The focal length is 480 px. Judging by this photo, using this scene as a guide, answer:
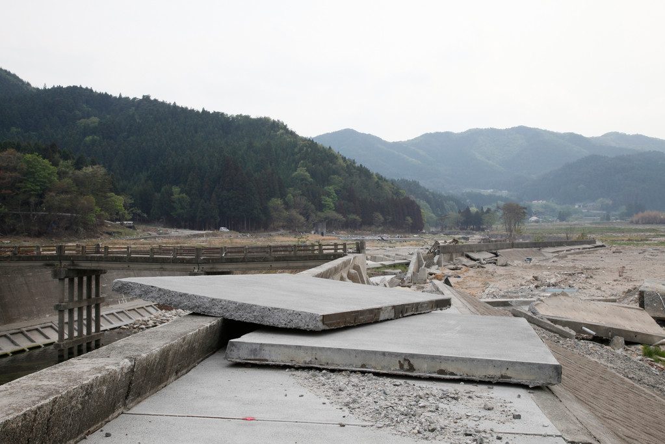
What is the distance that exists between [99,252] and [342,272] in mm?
17669

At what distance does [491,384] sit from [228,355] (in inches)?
93.7

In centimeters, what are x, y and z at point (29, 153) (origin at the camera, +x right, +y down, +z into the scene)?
(-4735, -1062, 7456)

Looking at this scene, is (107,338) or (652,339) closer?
(652,339)

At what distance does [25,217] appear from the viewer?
224 ft

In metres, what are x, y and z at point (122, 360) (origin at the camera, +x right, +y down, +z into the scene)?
(-1.48, 0.97, 3.35)

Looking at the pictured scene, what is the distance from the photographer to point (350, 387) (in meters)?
3.90

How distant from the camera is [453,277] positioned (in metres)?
29.5

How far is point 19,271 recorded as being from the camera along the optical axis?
28.9 metres

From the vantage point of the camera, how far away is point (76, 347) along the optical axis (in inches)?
1019

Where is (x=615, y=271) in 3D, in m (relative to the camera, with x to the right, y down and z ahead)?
(19.51, 3.38, 32.84)

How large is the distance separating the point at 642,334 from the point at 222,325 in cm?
1079

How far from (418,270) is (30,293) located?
25031 millimetres

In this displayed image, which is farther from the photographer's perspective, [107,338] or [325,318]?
[107,338]

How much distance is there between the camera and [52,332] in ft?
93.2

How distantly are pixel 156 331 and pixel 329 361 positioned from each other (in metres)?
1.61

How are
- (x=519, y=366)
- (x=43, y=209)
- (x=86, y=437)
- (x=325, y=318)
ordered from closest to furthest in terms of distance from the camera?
1. (x=86, y=437)
2. (x=519, y=366)
3. (x=325, y=318)
4. (x=43, y=209)

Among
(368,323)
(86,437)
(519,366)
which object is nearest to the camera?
(86,437)

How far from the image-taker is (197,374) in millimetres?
4273

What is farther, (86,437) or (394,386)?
(394,386)

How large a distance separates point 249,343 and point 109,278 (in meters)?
33.8

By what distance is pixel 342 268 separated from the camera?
58.6 feet

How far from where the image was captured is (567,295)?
1591 centimetres
